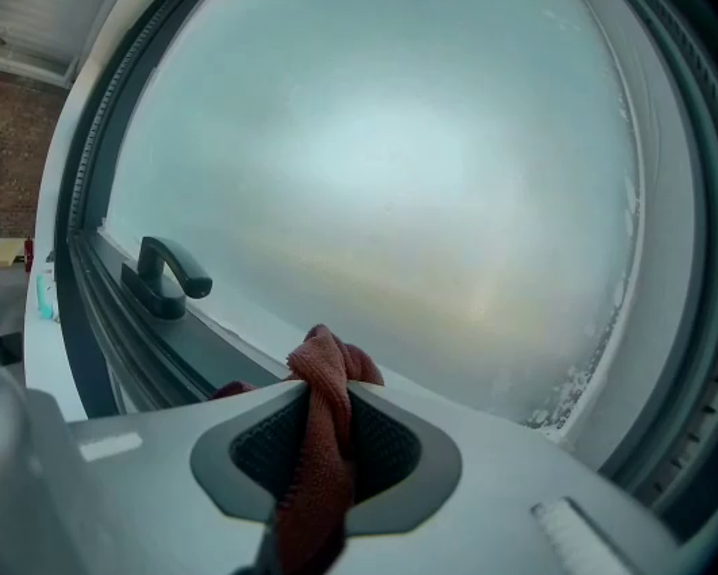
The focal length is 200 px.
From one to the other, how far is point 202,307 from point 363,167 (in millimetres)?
180

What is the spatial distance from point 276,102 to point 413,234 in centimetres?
15.5

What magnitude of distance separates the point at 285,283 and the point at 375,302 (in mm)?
62

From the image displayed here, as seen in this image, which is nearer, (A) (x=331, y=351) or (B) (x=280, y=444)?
(B) (x=280, y=444)

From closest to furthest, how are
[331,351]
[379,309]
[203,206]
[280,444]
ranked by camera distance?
[280,444] < [331,351] < [379,309] < [203,206]

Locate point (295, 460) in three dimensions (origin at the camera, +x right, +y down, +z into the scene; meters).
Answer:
(-0.029, 0.086, 0.080)

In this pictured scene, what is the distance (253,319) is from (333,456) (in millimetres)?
109

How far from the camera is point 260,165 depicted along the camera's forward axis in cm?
13.0

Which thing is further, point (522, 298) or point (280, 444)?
point (522, 298)

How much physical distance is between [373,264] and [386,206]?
3.5 centimetres

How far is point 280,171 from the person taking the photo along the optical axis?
0.417 ft

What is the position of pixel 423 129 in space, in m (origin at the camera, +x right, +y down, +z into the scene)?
(0.042, -0.096, 0.106)

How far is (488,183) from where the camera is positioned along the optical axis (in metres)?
0.102

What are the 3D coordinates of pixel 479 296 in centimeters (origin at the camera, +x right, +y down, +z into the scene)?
(6.9, 0.6, 11.0)

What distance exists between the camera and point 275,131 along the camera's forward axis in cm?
12.5

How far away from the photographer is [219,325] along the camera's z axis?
0.152 m

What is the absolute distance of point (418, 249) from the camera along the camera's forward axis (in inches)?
4.51

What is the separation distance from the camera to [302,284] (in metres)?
0.131

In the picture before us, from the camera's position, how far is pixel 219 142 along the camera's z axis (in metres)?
0.138

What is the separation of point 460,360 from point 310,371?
0.087m

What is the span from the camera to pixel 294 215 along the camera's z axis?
0.128 meters

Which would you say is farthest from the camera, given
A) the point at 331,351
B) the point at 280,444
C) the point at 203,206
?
the point at 203,206
